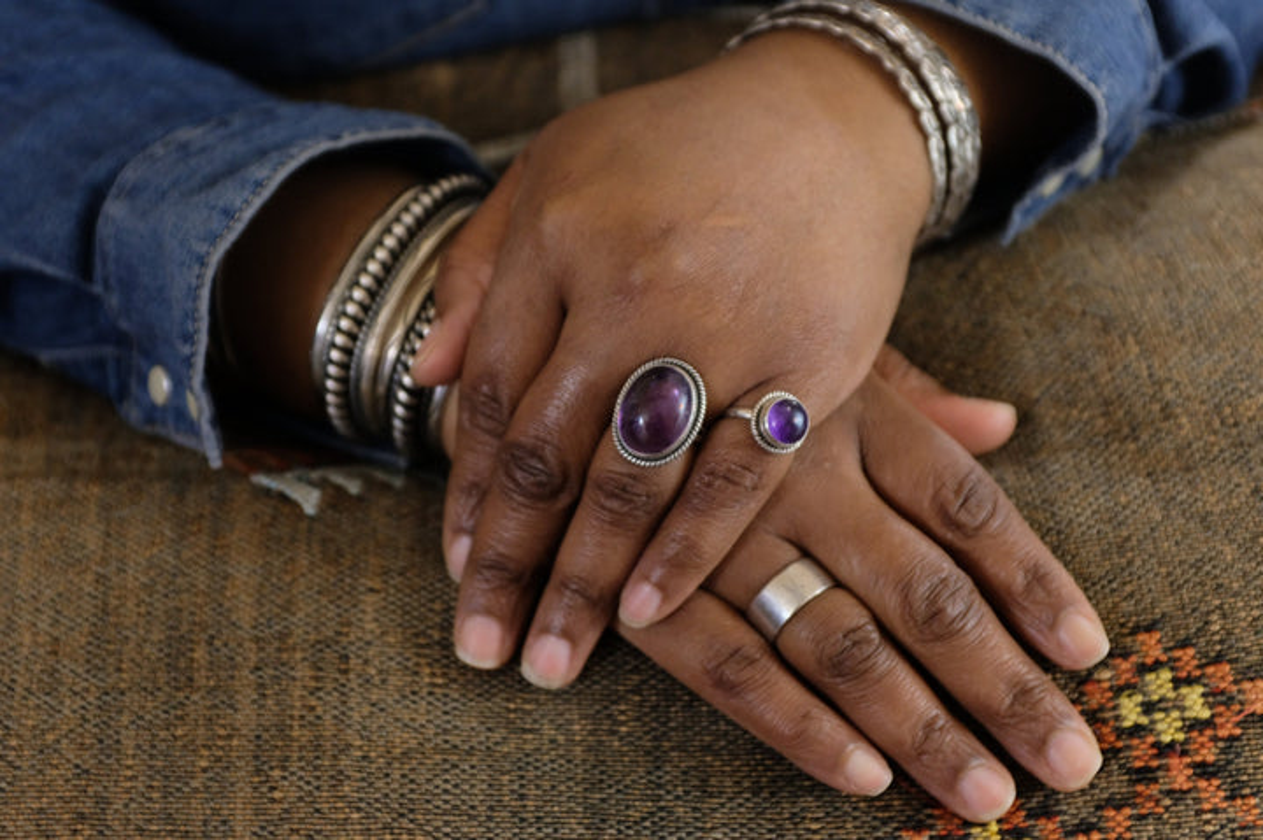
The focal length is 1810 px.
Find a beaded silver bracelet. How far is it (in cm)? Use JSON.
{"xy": [385, 304], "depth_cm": 44.7}
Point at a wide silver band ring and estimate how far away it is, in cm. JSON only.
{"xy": [788, 595], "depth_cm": 41.0}
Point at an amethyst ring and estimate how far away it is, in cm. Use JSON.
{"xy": [658, 412], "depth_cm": 39.2}
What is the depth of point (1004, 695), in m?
0.390
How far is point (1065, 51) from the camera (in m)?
0.456
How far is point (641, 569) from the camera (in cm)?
40.6
